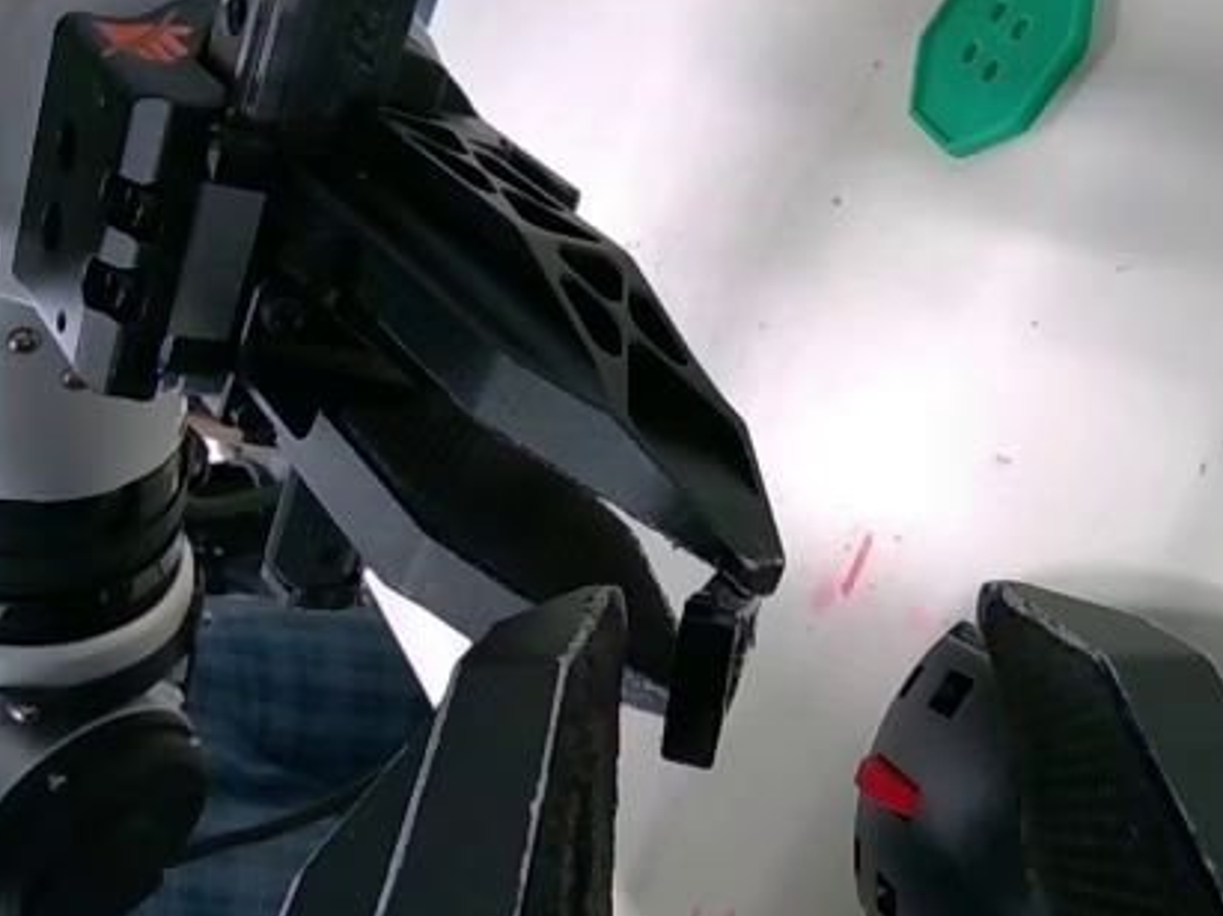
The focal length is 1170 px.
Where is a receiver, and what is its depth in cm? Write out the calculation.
Location: (706, 676)
Endpoints: (687, 762), (727, 582)
Span in the image = √((727 − 687)² + (762 − 582)²) = 184 px
Actual span ≈ 1.7 cm
Distance = focal length × actual span ÷ span in the image = 1170 × 1.7 ÷ 184 = 10.8 cm
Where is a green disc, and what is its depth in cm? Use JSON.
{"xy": [1007, 40], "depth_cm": 23.6}
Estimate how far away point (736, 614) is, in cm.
10.5
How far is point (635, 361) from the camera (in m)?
0.114
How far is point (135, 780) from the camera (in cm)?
28.4
